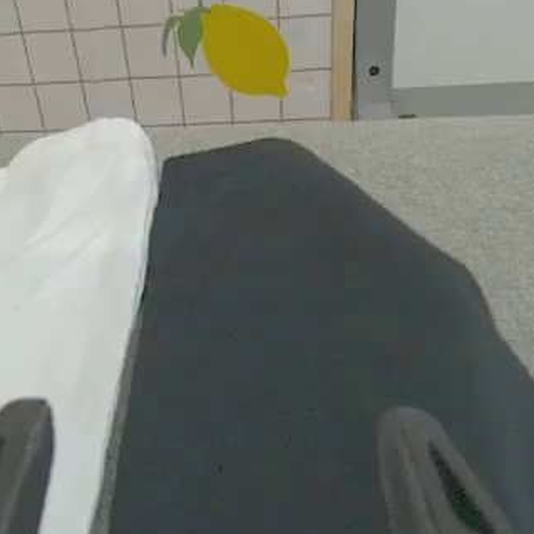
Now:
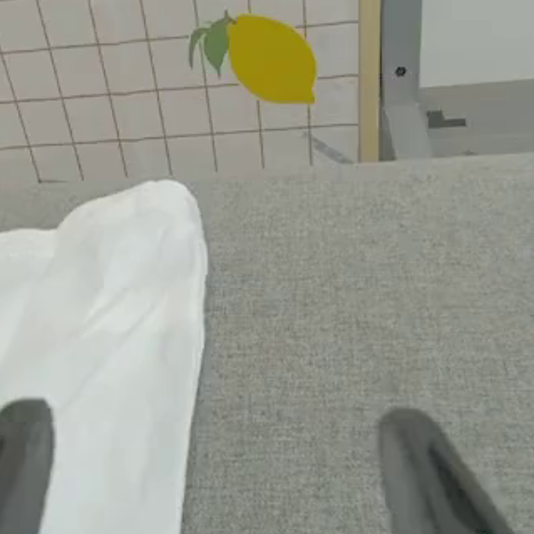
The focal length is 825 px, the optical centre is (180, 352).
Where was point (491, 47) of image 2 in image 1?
[463, 50]
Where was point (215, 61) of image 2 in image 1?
[187, 50]
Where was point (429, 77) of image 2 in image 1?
[402, 78]
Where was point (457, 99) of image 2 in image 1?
[430, 100]
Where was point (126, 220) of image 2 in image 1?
[76, 153]
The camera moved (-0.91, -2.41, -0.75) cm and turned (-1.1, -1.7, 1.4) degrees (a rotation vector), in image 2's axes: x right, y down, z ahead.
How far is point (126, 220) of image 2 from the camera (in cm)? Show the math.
In image 1: (76, 153)
Lens distortion: small
Without the rotation = (76, 153) rotated by (1.1, 1.7, -1.4) degrees = (95, 139)
Disparity in y = 139 - 220 = -81 px
Pixels from centre = 139 - 352 = -213 px
Depth = (focal length × move down - pixels from centre × move ahead) / disparity = (825 × (-2.41) - (-213) × (-0.75)) / (-81) = (-1988.25 - 159.75) / (-81) = -2148 / (-81) = 26.5 cm
